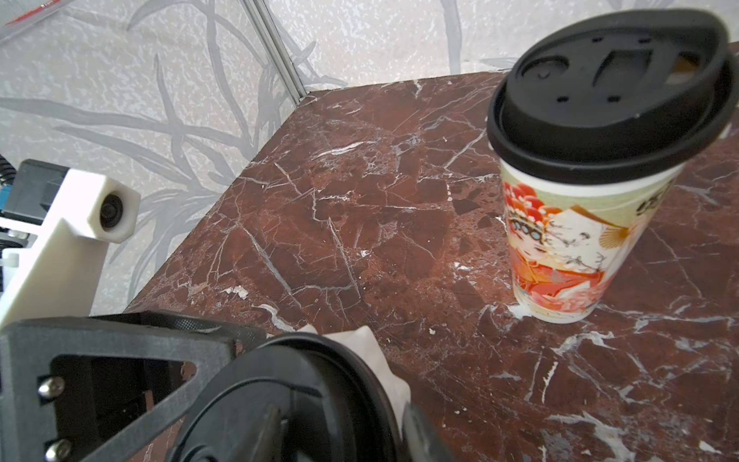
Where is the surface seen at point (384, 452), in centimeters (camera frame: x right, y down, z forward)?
(0.4, 6.4, 9.1)

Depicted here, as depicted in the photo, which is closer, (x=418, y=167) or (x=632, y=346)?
(x=632, y=346)

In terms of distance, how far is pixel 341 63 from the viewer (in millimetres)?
661

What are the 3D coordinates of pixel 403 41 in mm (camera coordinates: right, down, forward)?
(59, -322, 571)

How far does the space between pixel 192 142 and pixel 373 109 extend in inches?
14.55

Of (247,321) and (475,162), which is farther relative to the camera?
(475,162)

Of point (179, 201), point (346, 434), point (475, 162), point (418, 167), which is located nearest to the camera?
point (346, 434)

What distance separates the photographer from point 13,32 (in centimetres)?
36.8

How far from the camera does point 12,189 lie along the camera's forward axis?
5.12 inches

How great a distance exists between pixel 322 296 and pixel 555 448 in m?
0.240

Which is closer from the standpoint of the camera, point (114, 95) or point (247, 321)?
point (247, 321)

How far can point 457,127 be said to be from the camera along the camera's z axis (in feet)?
1.502

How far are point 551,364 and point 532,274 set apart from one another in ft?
0.251

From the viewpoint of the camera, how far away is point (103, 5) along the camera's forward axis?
1.458 feet

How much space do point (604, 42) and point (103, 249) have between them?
10.57 inches

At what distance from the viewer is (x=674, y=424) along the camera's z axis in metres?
0.205

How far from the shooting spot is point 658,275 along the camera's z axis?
0.856 feet

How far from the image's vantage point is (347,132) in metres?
0.557

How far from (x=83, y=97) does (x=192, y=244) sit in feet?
0.875

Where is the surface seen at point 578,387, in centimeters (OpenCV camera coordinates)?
(15.1, 10.7, 23.0)

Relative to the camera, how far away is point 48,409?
0.094 meters

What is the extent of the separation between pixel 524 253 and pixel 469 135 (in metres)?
0.267

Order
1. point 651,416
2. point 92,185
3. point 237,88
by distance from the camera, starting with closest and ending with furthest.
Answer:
point 92,185 → point 651,416 → point 237,88
